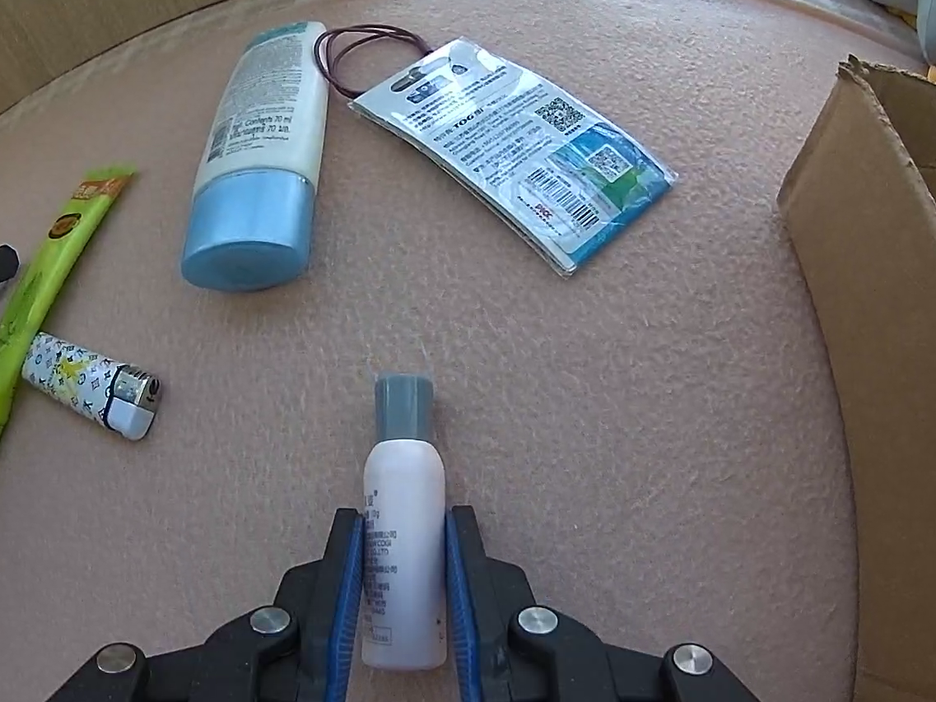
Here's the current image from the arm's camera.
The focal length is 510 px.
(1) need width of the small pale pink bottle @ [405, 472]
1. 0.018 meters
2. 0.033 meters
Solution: 1. 0.018 meters
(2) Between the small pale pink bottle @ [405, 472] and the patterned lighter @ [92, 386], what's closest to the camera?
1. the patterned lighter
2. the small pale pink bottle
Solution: 2. the small pale pink bottle
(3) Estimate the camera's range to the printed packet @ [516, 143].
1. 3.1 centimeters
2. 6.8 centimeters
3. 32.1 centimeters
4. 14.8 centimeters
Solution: 4. 14.8 centimeters
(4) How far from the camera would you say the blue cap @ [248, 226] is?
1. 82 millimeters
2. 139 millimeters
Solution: 2. 139 millimeters
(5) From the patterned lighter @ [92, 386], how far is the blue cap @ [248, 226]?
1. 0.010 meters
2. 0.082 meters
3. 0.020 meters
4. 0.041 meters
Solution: 2. 0.082 meters
